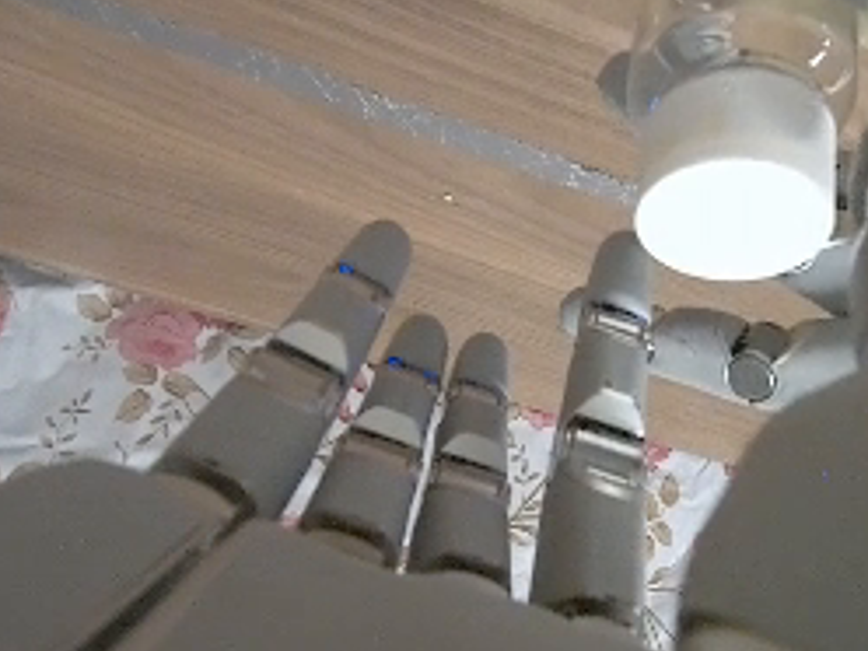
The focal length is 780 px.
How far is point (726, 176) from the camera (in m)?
0.156
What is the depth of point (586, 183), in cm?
38.0
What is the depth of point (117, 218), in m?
0.470
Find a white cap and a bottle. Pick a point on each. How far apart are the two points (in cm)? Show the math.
White cap: at (733, 138), depth ~ 15.4 cm
Bottle: at (743, 54), depth ~ 15.8 cm
Offset in the image plane ~ 1.7 cm
Depth offset = 15.8 - 15.4 = 0.4 cm
Total distance = sqrt(offset in the image plane**2 + depth offset**2) = sqrt(1.7**2 + 0.4**2) = 1.7 cm
